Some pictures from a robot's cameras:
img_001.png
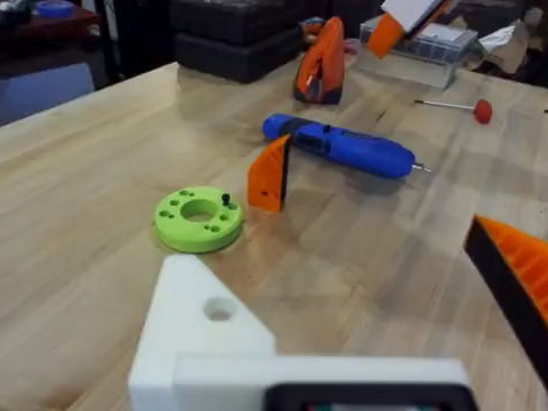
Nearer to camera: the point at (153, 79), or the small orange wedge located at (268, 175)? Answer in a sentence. The small orange wedge located at (268, 175) is closer.
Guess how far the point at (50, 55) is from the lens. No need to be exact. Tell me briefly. Approximately 146 cm.
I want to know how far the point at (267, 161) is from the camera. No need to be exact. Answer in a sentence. It's 43 cm away.
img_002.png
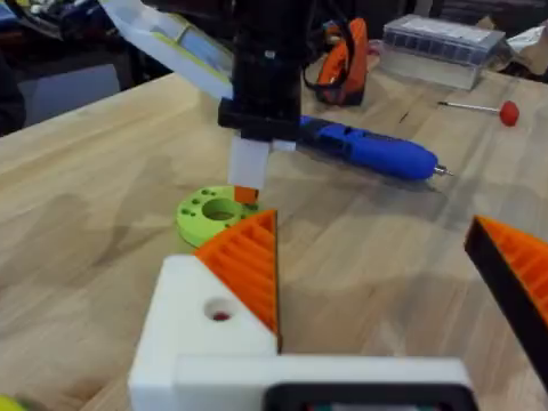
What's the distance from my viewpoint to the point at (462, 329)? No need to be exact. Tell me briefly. Estimated at 35 cm.
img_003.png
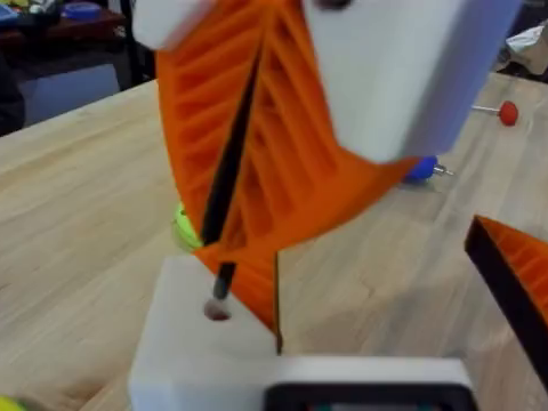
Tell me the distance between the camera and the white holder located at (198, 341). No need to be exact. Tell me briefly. Roughly 11 cm from the viewpoint.
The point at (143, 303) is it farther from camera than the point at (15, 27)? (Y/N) N
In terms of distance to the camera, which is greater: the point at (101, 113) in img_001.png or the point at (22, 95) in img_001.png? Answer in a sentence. My answer is the point at (22, 95) in img_001.png.
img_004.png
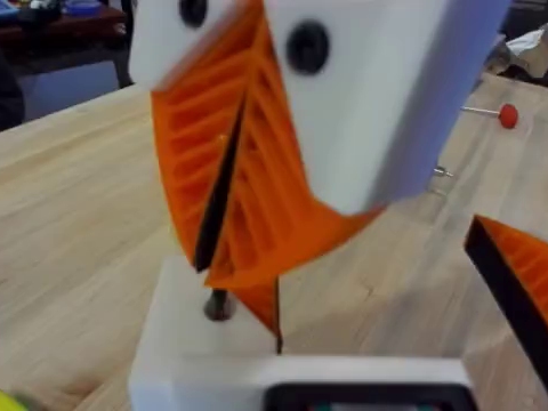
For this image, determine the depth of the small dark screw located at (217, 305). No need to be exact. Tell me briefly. About 12 cm.
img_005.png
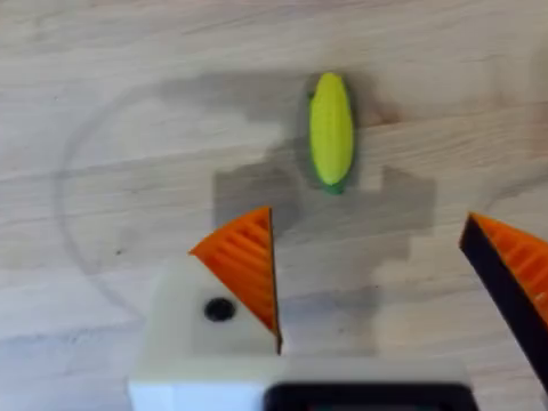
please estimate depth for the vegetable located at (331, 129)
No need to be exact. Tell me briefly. Somewhere near 31 cm.
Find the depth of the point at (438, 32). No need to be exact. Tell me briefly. Close to 33 cm.
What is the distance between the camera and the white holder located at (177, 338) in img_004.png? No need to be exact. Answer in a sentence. The camera is 10 cm from the white holder located at (177, 338) in img_004.png.
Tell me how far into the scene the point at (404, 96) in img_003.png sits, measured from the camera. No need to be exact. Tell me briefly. About 8 cm.
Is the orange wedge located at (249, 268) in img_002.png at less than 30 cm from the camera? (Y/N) Y
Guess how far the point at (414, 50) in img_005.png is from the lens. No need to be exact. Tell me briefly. Somewhere near 33 cm.
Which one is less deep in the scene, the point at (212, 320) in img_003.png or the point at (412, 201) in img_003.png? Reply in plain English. The point at (212, 320) in img_003.png, by the look of it.
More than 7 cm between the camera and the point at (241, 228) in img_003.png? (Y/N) Y
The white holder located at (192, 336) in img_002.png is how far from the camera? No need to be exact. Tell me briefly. About 12 cm.
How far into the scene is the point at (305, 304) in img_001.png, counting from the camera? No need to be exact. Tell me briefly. About 36 cm.
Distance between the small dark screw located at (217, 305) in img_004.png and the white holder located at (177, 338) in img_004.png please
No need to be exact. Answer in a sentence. It's about 2 cm.
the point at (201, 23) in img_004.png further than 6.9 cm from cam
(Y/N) Y
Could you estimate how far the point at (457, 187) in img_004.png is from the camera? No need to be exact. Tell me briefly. Around 52 cm.
